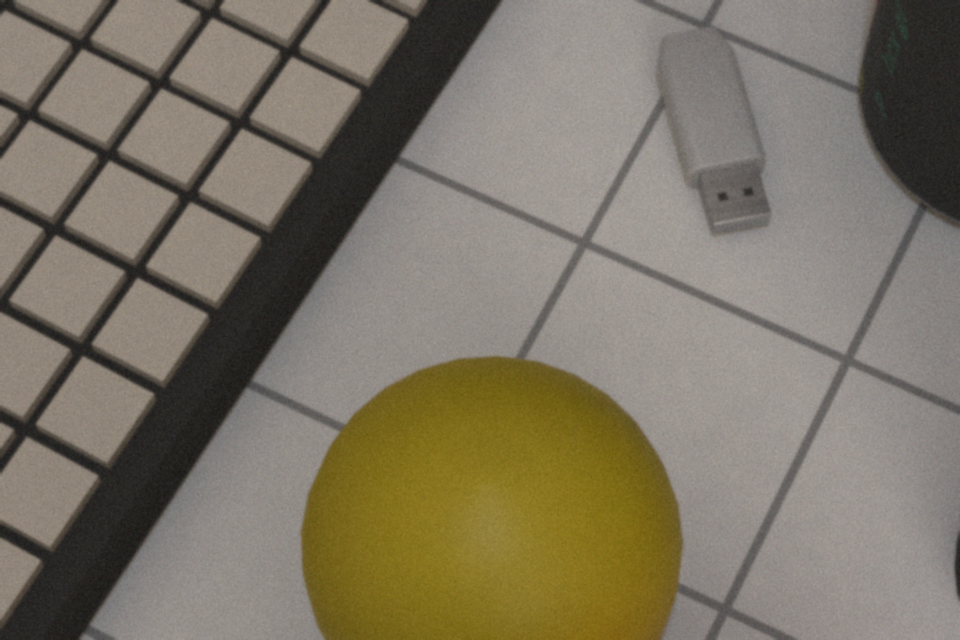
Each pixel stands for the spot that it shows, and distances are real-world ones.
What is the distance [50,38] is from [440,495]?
0.498ft

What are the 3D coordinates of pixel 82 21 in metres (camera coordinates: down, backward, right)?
(-0.061, -0.488, -0.081)

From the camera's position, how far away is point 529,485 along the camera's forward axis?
0.391 m

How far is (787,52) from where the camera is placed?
0.503m

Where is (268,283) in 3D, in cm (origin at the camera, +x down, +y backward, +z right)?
(-0.7, -46.5, -4.1)

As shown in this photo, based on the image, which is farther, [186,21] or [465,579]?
[186,21]

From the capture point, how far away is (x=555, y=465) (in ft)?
1.290

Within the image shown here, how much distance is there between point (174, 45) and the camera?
0.486 metres

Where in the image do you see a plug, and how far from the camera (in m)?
[714,127], 0.485 m

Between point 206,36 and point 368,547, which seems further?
point 206,36

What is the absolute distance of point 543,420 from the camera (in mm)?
398

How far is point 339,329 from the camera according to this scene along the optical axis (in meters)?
0.476

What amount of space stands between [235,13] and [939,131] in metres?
0.143

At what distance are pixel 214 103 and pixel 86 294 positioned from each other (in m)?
0.049

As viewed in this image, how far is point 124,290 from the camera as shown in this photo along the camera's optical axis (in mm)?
465

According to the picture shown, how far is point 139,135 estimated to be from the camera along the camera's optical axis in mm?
477

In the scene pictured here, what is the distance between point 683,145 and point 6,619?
0.163m
